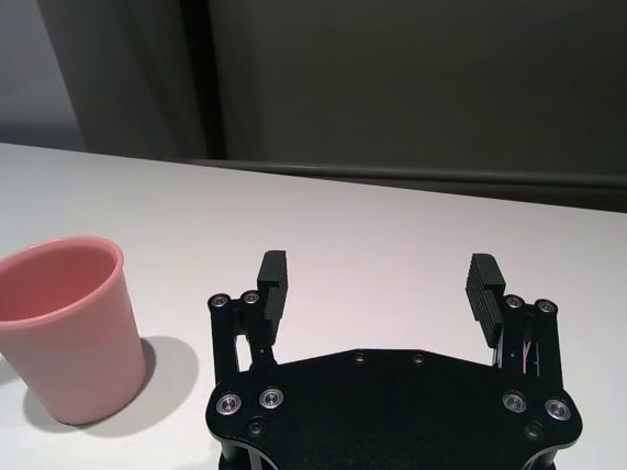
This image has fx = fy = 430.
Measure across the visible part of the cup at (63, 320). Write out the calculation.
Actual span ≈ 10.0 cm
Edges: (47, 242), (84, 423)
Apparent span = √((84 − 47)² + (423 − 242)²) = 185 px
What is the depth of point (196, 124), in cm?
97.8
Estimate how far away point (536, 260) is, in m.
0.359
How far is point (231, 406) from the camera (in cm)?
10.6
